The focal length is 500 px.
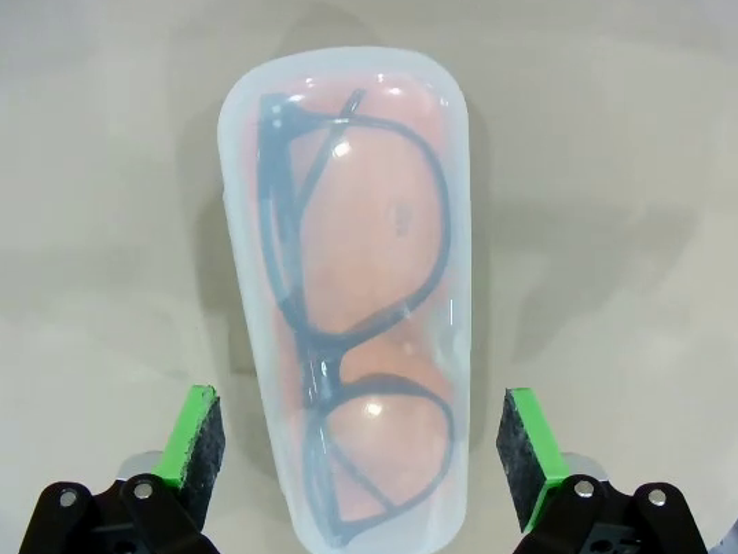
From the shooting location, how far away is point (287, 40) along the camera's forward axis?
0.425ft

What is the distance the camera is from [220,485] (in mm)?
183

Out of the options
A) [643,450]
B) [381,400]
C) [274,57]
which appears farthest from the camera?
[643,450]

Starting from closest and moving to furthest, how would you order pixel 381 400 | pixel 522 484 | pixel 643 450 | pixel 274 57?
pixel 522 484
pixel 274 57
pixel 381 400
pixel 643 450

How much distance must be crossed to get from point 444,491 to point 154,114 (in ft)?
0.514

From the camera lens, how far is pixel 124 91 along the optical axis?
130 mm

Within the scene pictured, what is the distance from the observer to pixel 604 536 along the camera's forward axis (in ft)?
0.277

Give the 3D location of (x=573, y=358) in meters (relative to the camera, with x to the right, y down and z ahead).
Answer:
(0.076, 0.030, 0.172)

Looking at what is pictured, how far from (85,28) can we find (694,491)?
33.9 cm

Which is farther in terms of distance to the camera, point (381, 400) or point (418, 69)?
point (381, 400)

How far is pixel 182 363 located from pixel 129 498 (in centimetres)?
8.0

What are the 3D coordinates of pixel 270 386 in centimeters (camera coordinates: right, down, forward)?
(-3.2, 3.5, 15.4)

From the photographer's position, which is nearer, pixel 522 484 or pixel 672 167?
pixel 522 484

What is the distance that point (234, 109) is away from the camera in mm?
130

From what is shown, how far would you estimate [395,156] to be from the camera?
0.132 meters

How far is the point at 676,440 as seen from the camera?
19.5 centimetres

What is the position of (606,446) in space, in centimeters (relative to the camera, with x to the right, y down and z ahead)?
(10.3, 7.3, 19.0)

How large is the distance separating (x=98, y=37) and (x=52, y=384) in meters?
0.127

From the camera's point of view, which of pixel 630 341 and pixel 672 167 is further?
pixel 630 341

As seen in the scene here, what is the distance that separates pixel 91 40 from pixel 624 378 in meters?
0.225

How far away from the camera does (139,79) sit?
129 millimetres

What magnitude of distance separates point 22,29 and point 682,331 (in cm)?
26.5

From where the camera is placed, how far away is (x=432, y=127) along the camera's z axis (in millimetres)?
133
